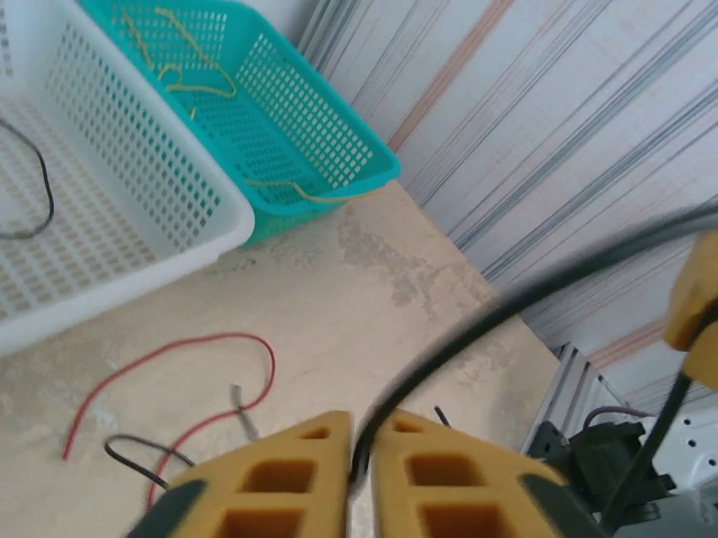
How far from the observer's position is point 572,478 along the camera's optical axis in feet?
1.486

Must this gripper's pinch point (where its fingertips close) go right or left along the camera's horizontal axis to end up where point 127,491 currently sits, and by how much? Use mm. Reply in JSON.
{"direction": "left", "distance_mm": 163}

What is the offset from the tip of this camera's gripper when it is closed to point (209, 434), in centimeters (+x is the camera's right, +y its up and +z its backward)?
(-12.1, -10.5, -26.7)

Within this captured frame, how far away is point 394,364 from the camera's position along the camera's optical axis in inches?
20.22

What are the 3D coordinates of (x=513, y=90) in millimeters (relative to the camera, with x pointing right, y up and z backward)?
(248, 275, -680)

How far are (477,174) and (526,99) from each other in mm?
140

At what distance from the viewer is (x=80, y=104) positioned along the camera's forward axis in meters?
0.442

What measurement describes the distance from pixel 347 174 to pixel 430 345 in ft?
0.859

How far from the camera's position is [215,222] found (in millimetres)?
397

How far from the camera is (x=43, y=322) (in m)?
0.247

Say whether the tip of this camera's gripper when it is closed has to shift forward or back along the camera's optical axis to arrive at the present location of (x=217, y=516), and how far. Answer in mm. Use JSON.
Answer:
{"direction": "back", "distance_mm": 38}

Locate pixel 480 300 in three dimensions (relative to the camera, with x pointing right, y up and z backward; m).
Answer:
(0.199, -0.055, -0.688)

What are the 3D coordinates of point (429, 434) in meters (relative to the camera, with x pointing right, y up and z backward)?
(0.013, -0.030, -0.077)

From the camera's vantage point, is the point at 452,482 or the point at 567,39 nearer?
the point at 452,482

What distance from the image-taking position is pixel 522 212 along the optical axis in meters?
0.731

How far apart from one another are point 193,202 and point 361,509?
0.321 m

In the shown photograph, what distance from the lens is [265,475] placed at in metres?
0.071

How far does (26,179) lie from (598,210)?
727 mm

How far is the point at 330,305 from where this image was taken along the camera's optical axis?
516 mm

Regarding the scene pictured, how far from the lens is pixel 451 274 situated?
689 millimetres

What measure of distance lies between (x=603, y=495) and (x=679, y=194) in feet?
1.405

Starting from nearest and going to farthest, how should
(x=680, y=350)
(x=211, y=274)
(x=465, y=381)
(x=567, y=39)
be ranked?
(x=680, y=350) → (x=211, y=274) → (x=465, y=381) → (x=567, y=39)

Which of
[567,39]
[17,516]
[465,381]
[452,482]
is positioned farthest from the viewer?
[567,39]

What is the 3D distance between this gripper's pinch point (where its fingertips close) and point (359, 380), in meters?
0.390

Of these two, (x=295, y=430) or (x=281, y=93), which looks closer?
(x=295, y=430)

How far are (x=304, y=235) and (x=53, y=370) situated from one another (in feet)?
1.020

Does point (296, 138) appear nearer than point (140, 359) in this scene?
No
